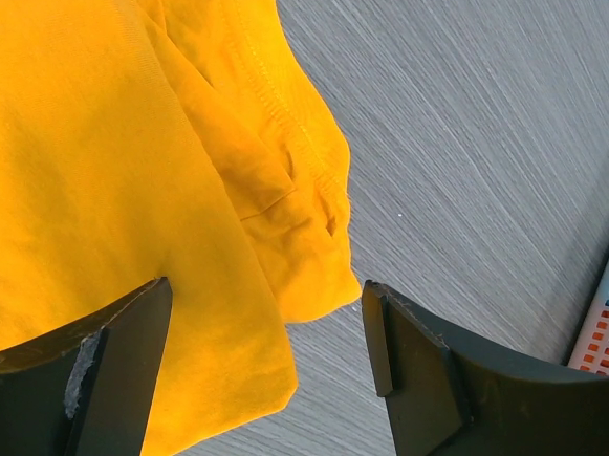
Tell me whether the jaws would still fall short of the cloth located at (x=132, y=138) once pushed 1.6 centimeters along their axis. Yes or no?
Yes
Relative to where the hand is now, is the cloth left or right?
Left
